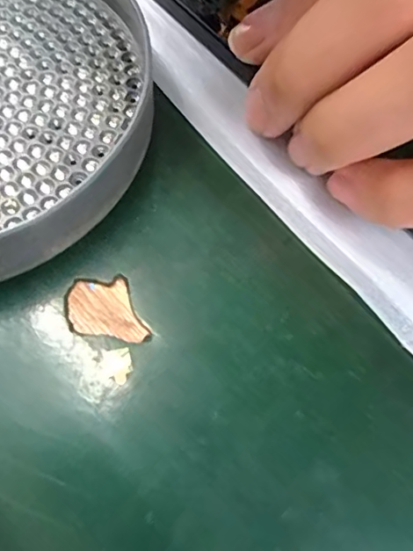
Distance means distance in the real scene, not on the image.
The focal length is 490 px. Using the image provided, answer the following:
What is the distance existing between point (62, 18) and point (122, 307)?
0.093m

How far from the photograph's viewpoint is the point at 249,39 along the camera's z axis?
144mm

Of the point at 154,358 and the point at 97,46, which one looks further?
the point at 97,46

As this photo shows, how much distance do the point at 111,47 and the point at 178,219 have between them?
5.7 cm

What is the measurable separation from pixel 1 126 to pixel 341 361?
106mm

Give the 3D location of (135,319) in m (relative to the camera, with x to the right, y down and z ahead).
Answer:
(-0.018, 0.011, 0.121)

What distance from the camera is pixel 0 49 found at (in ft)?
0.474

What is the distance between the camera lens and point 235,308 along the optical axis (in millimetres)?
121

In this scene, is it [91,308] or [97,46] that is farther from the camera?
[97,46]

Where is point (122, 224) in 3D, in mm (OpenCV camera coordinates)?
(-22, -13, 131)

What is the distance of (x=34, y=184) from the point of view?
12.5cm

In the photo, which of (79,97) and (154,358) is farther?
(79,97)

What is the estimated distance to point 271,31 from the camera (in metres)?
0.140

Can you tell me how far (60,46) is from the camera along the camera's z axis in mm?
147

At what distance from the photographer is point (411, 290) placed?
12.5 centimetres

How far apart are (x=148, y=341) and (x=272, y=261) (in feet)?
0.123

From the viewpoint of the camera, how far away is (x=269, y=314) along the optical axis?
0.397 feet

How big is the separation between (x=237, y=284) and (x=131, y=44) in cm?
7.9

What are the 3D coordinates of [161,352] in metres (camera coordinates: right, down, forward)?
(-0.011, 0.019, 0.116)

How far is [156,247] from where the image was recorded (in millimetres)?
128
